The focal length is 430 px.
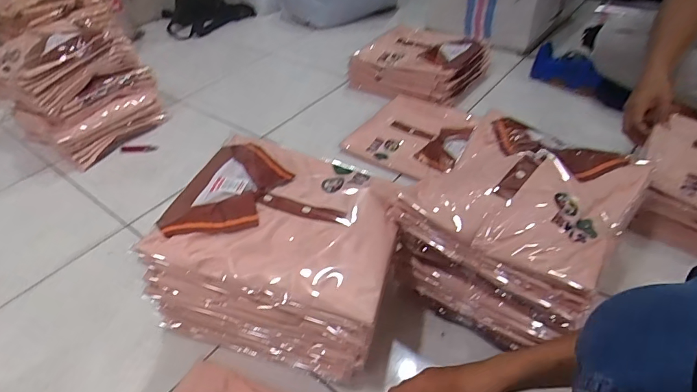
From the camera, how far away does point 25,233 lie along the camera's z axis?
3.198 ft

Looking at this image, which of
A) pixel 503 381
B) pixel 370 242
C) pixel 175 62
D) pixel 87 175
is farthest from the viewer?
pixel 175 62

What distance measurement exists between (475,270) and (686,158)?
1.709ft

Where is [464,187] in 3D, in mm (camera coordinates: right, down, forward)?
(179, -13, 659)

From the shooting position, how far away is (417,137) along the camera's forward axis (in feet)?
3.53

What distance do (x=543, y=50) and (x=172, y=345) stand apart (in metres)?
1.39

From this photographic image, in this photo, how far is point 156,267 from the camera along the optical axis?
0.57 metres

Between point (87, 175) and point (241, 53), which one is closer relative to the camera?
point (87, 175)

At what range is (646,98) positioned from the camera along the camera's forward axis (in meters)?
0.93

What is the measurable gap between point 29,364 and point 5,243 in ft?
1.20

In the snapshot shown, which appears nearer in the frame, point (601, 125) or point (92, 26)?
point (601, 125)

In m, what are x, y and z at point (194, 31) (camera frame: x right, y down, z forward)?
(-0.670, -0.718, 1.860)

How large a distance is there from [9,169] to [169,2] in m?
1.21

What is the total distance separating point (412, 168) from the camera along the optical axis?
1.02 metres

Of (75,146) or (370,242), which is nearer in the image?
(370,242)

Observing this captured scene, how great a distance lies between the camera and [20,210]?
1020mm

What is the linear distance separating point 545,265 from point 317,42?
1.39m

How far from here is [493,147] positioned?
2.437ft

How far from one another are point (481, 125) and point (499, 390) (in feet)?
1.71

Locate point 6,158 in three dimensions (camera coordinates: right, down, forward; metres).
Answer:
(-1.011, -0.111, 1.264)

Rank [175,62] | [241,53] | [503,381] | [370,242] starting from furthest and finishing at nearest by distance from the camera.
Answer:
[175,62], [241,53], [370,242], [503,381]

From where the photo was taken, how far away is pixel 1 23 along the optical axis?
157.1cm

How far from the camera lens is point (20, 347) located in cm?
71.5
